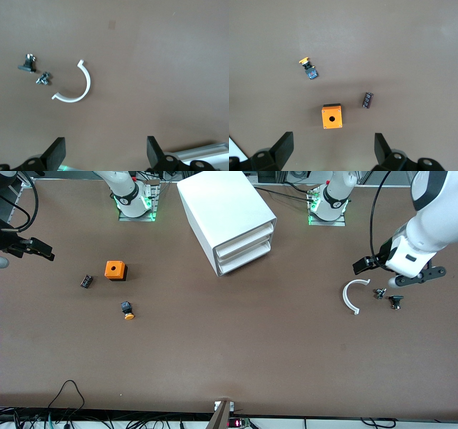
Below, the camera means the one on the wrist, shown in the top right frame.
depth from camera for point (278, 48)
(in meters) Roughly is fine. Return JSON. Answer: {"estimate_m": 0.52}
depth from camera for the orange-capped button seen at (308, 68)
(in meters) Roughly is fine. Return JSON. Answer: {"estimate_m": 0.52}
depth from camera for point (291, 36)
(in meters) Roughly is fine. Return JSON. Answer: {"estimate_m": 0.51}
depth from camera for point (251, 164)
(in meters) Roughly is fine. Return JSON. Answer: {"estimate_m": 0.10}
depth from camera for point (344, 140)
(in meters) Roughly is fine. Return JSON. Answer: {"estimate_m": 0.61}
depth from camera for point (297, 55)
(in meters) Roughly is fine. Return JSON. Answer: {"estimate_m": 0.53}
